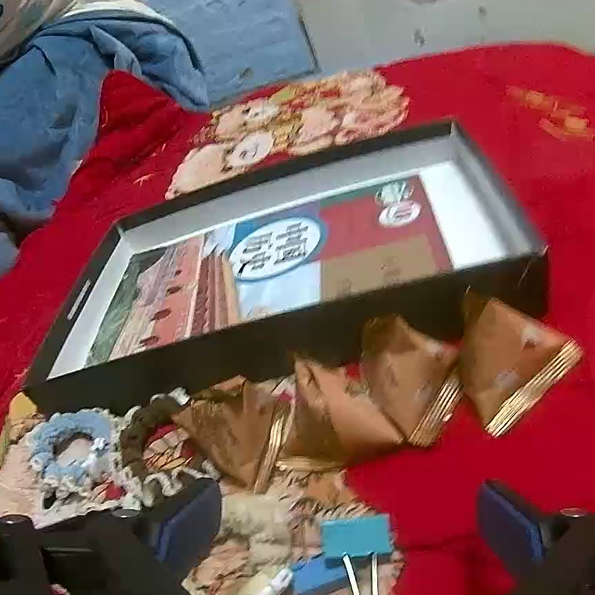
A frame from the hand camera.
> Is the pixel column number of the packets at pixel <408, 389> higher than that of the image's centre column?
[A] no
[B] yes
B
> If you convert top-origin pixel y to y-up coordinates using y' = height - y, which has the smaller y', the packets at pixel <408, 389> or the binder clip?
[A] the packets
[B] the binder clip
B
